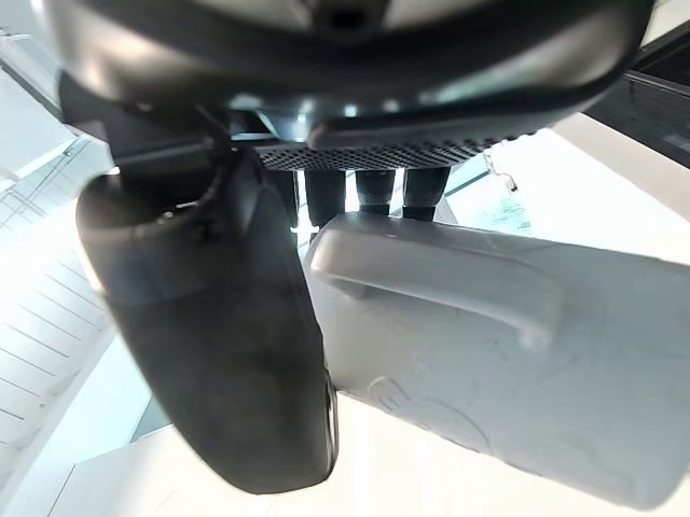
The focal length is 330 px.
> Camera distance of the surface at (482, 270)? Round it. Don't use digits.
eight centimetres
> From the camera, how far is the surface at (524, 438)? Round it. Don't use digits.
eight centimetres
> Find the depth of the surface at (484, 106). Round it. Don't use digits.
five centimetres
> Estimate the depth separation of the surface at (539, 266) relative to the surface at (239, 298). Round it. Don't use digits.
three centimetres
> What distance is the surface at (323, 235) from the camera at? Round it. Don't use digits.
eleven centimetres
